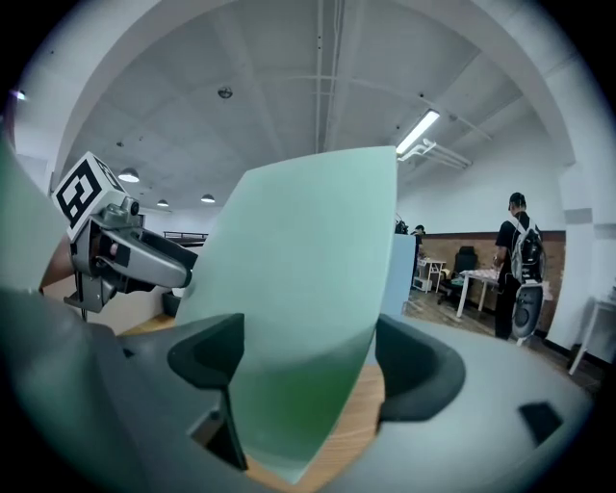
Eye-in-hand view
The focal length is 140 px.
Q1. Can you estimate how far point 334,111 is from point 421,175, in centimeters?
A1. 302.0 cm.

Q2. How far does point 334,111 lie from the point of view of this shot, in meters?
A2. 2.036 m.

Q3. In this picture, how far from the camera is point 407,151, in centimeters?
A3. 216.3 cm.

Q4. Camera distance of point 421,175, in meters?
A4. 3.267 m.

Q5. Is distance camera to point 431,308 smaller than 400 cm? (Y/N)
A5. Y.

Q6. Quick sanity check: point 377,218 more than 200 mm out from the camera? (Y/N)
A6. N.

